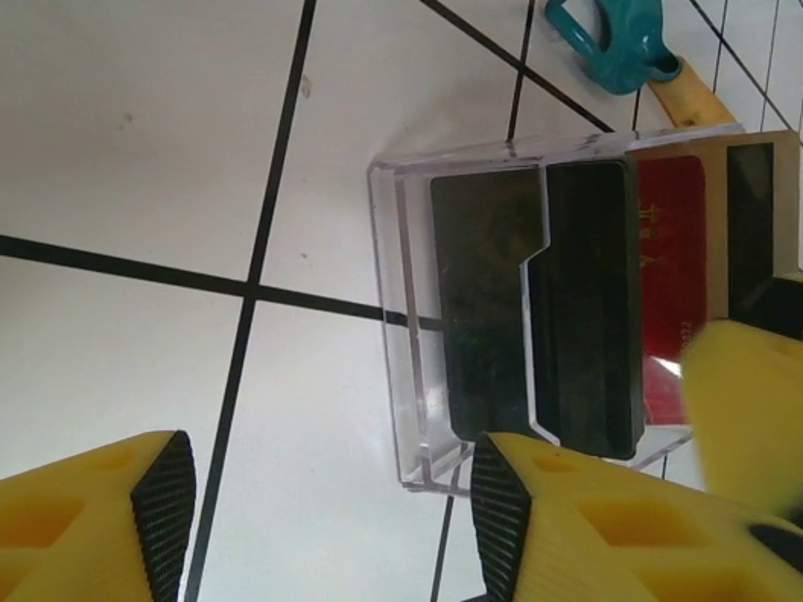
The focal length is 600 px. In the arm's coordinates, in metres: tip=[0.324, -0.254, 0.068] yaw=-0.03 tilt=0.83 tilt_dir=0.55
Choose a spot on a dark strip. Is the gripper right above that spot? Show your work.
Dark strip: at (241, 344)
Spot straight below the gripper: (158, 380)
Offset right in the picture ≈ 0.023 m
Offset up in the picture ≈ 0.006 m
Picture right, in the arm's axes = (cos(yaw), sin(yaw)) = (cos(-0.03), sin(-0.03)) = (1.000, -0.030)
Picture up, in the arm's axes = (-sin(yaw), cos(yaw)) = (0.030, 1.000)
Move = offset right × picture right + offset up × picture up = 0.023 × (1.000, -0.030) + 0.006 × (0.030, 1.000) = (0.023, 0.005) m
Goal = tip + move = (0.324, -0.254) + (0.023, 0.005) = (0.347, -0.249) m
Length of the move = √(0.023² + 0.005²) = 0.024 m
Lined up (within 0.02 m)? 0.024 ≥ 0.02, so no
